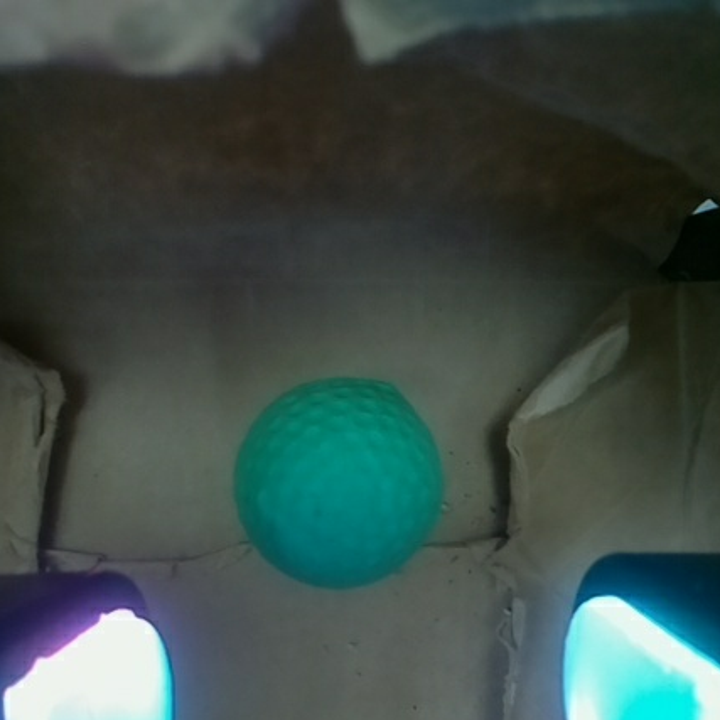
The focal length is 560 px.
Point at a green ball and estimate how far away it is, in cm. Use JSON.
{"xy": [338, 467], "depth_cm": 9.5}
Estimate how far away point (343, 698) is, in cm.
13.1
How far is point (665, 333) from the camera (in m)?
0.130
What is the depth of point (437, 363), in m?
0.133
